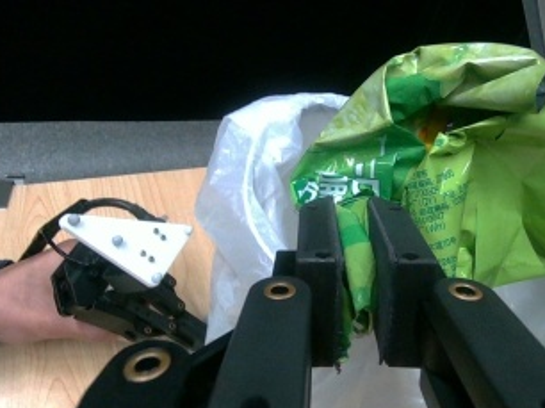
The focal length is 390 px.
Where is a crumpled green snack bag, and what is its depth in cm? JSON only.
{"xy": [506, 170], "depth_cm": 11.5}
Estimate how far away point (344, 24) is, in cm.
125.9
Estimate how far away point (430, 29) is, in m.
1.311
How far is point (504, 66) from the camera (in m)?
0.105
